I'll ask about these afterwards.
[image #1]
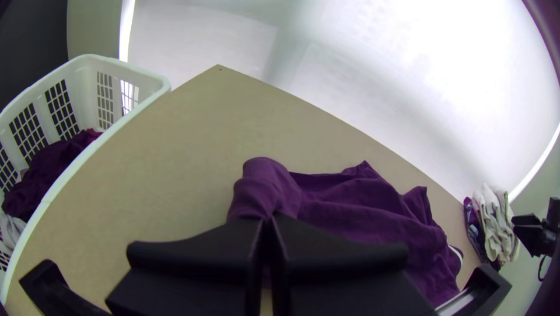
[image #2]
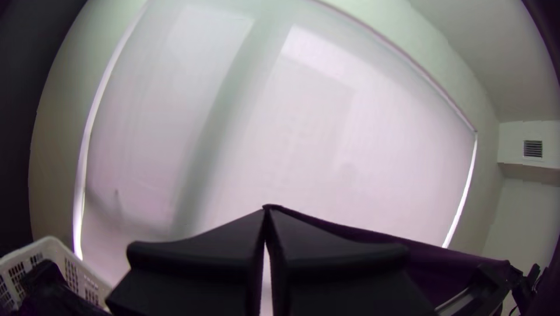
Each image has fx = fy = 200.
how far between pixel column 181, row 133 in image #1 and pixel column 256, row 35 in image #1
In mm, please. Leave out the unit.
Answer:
349
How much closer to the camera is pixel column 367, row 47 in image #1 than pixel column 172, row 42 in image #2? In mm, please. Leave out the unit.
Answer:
193
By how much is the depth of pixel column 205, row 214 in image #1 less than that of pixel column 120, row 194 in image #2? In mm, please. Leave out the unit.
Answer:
411
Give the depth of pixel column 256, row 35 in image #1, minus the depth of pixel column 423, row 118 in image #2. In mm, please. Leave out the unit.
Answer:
-222
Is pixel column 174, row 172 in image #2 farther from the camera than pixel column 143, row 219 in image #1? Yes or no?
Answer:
yes
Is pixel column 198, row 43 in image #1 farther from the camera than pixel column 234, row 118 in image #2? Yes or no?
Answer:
no
